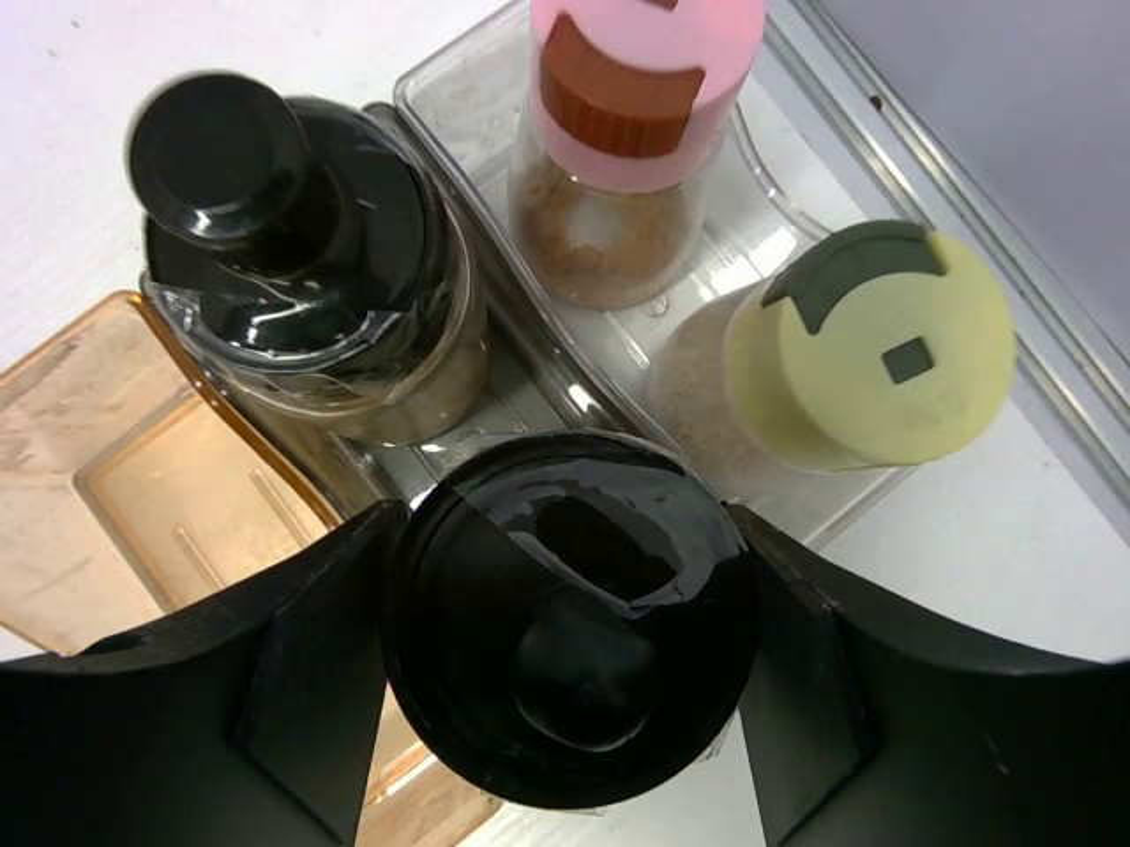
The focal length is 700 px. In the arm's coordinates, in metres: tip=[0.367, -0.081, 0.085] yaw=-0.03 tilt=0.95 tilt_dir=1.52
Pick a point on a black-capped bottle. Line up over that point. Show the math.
Black-capped bottle: pixel (565, 602)
Going straight down, the gripper lands at: (558, 518)
Error right in the picture ≈ 0.000 m
Error up in the picture ≈ -0.012 m
Picture right, in the arm's axes = (cos(yaw), sin(yaw)) = (cos(-0.03), sin(-0.03)) = (1.000, -0.030)
Picture up, in the arm's axes = (-sin(yaw), cos(yaw)) = (0.030, 1.000)
Move = error right × picture right + error up × picture up = 0.000 × (1.000, -0.030) + (-0.012) × (0.030, 1.000) = (0.000, -0.012) m
Goal = tip + move = (0.367, -0.081) + (0.000, -0.012) = (0.367, -0.093) m
Distance to move = √(0.000² + (-0.012)²) = 0.012 m
Lined up before the move (within 0.02 m)? 0.012 < 0.02, so yes
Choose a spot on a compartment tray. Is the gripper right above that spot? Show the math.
Compartment tray: pixel (124, 459)
Going straight down, the gripper lands at: (558, 518)
Error right in the picture ≈ -0.146 m
Error up in the picture ≈ 0.016 m
Picture right, in the arm's axes = (cos(yaw), sin(yaw)) = (cos(-0.03), sin(-0.03)) = (1.000, -0.030)
Picture up, in the arm's axes = (-sin(yaw), cos(yaw)) = (0.030, 1.000)
Move = error right × picture right + error up × picture up = -0.146 × (1.000, -0.030) + 0.016 × (0.030, 1.000) = (-0.146, 0.020) m
Goal = tip + move = (0.367, -0.081) + (-0.146, 0.020) = (0.221, -0.061) m
Distance to move = √((-0.146)² + 0.020²) = 0.147 m
Lined up (within 0.02 m)? 0.147 ≥ 0.02, so no
